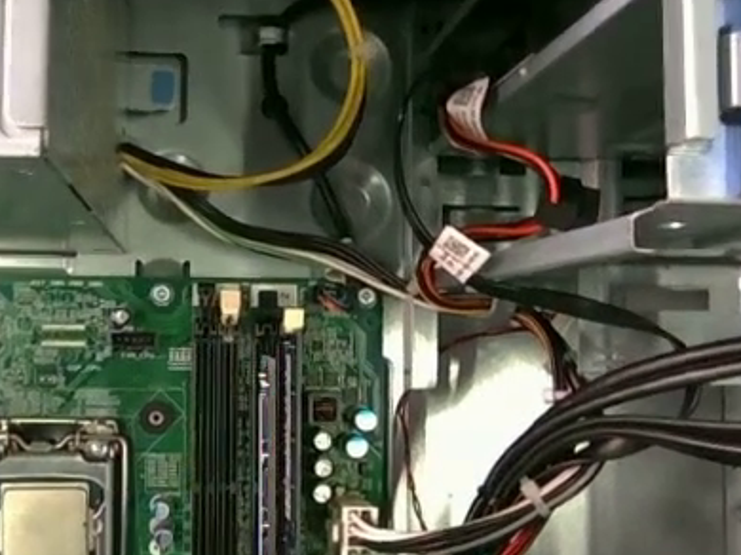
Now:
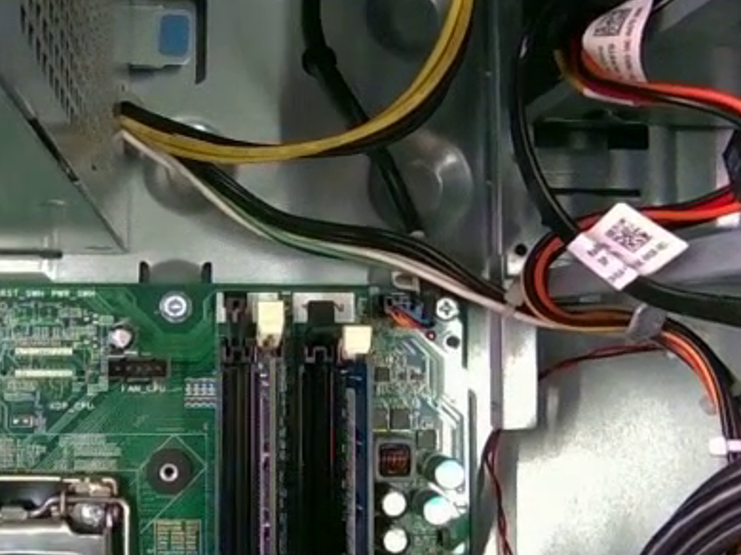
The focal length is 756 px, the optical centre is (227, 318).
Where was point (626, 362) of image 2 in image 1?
[510, 339]
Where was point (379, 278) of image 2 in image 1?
[316, 273]
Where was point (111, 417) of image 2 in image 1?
[113, 376]
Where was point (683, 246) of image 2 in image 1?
[486, 254]
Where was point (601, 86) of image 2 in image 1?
[460, 140]
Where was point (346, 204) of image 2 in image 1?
[292, 216]
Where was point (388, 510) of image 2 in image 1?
[318, 445]
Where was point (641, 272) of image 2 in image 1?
[472, 271]
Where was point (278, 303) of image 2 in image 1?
[237, 291]
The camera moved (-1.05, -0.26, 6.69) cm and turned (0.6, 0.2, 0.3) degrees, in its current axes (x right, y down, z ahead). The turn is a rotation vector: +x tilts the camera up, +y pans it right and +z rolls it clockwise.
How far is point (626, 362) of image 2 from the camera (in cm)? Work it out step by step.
Match in image 1: (510, 339)
Lens distortion: small
Without the rotation = (510, 339) rotated by (-0.6, -0.2, -0.3) degrees = (507, 345)
Disparity in x = 507 − 626 = -119 px
Pixels from centre = 507 − 227 = 280 px
Depth = (focal length × move right − pixels from centre × move ahead) / disparity = (756 × (-1.05) − 280 × 6.69) / (-119) = (-793.8 − 1873.2) / (-119) = -2667 / (-119) = 22.4 cm
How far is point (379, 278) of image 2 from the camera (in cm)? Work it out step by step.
Match in image 1: (316, 273)
Lens distortion: small
Without the rotation = (316, 273) rotated by (-0.6, -0.2, -0.3) degrees = (313, 280)
Disparity in x = 313 − 379 = -66 px
Pixels from centre = 313 − 227 = 86 px
Depth = (focal length × move right − pixels from centre × move ahead) / disparity = (756 × (-1.05) − 86 × 6.69) / (-66) = (-793.8 − 575.34) / (-66) = -1369.14 / (-66) = 20.7 cm
